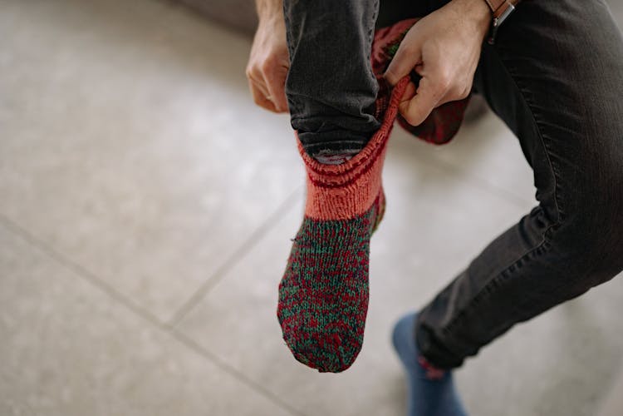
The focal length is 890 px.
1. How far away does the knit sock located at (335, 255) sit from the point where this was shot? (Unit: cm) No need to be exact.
The camera is 85 cm from the knit sock located at (335, 255).
